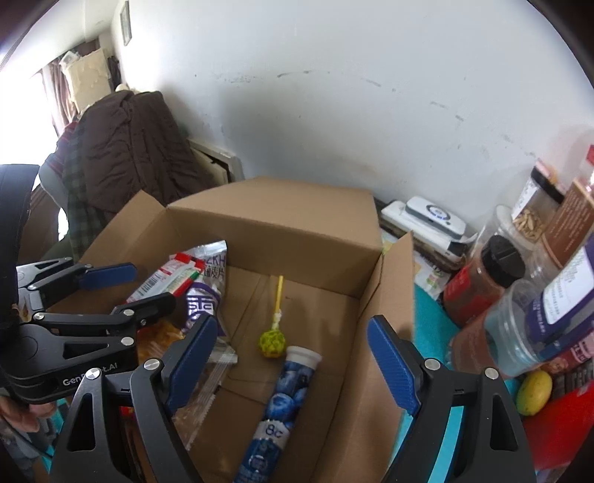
**If I'm looking through this camera, how far away is point (224, 252) in inches? Leave out the unit.**
9.3

**If I'm looking through this camera, how far away is point (470, 291) in inches? Leave out the unit.**
7.6

**If I'm looking through this camera, how far away is point (268, 196) in inches? Leave out the unit.**
11.1

**If I'm looking through this camera, how far away is point (296, 198) in inches? Leave out the unit.**
11.3

**If I'm looking through this camera, how far away is point (464, 315) in inches? Leave out the unit.**
7.9

**If I'm looking through this camera, how far away is point (289, 306) in inches? Leave out the unit.**
9.5

**the depth at point (202, 281) in inches? Leave out the unit.**
8.1

